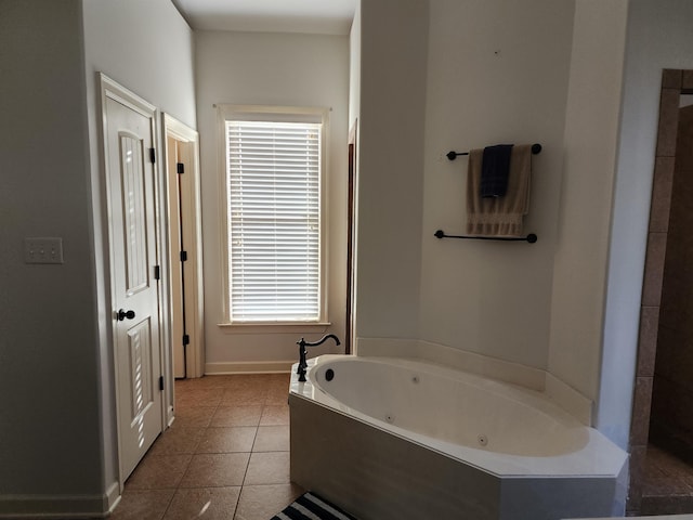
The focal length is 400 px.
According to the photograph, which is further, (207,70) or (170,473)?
(207,70)

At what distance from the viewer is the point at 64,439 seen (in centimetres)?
195

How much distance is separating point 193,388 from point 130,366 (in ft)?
4.40

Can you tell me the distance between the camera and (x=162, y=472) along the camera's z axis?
7.70 feet

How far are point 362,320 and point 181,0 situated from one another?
106 inches

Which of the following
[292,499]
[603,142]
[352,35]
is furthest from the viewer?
[352,35]

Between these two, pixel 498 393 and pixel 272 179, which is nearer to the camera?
pixel 498 393

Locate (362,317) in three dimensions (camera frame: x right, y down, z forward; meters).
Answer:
(0.11, 0.40, 2.74)

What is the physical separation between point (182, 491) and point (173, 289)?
177 centimetres

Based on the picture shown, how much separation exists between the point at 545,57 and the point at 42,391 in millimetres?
3040

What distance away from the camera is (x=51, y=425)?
1.94 m

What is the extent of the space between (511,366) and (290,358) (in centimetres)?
213

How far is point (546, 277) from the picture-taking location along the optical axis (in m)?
2.19

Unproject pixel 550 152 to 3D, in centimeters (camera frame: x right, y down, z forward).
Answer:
(109, -57, 213)

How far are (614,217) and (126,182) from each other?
2.41m

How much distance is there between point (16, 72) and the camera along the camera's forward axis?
1773 millimetres

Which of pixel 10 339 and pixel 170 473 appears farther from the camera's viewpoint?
pixel 170 473

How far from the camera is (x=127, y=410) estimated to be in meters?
2.22

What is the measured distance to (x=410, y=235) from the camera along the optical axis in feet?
8.85

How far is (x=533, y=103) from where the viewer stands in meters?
2.19

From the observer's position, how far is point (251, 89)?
3.51 metres

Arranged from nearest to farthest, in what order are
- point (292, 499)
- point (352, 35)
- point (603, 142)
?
1. point (603, 142)
2. point (292, 499)
3. point (352, 35)

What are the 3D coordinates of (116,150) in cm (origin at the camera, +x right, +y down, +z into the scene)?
(-119, -57, 207)
